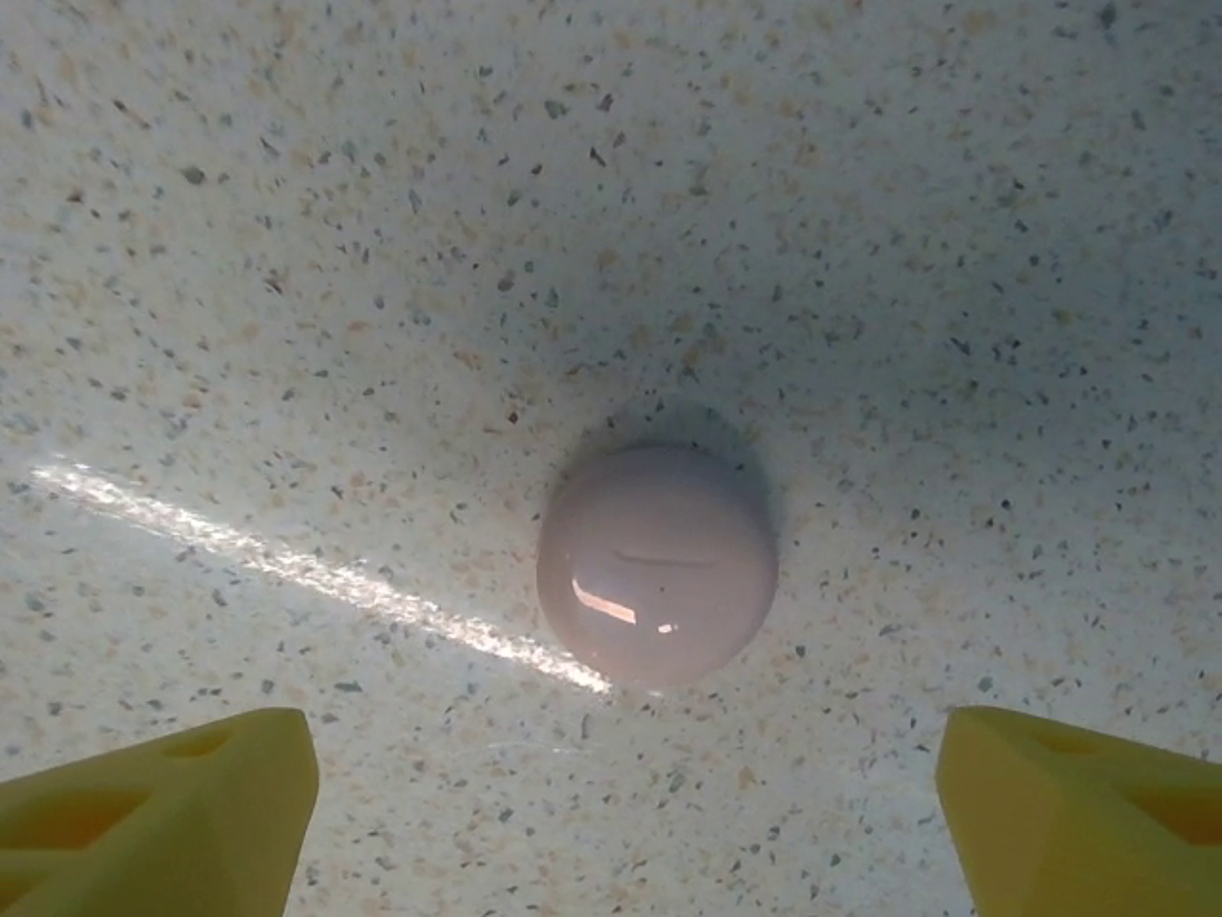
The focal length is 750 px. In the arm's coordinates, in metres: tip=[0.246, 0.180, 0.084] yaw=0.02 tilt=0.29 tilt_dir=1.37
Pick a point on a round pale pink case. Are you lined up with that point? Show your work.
Round pale pink case: pixel (657, 568)
Where the gripper would land: (605, 596)
Error right in the picture ≈ 0.010 m
Error up in the picture ≈ 0.006 m
Picture right, in the arm's axes = (cos(yaw), sin(yaw)) = (cos(0.02), sin(0.02)) = (1.000, 0.020)
Picture up, in the arm's axes = (-sin(yaw), cos(yaw)) = (-0.020, 1.000)
Move = error right * picture right + error up * picture up = 0.010 * (1.000, 0.020) + 0.006 * (-0.020, 1.000) = (0.010, 0.006) m
New position = tip + move = (0.246, 0.180) + (0.010, 0.006) = (0.256, 0.186) m
Length of the move = sqrt(0.010^2 + 0.006^2) = 0.012 m
Lined up (within 0.02 m)? 0.012 < 0.02, so yes
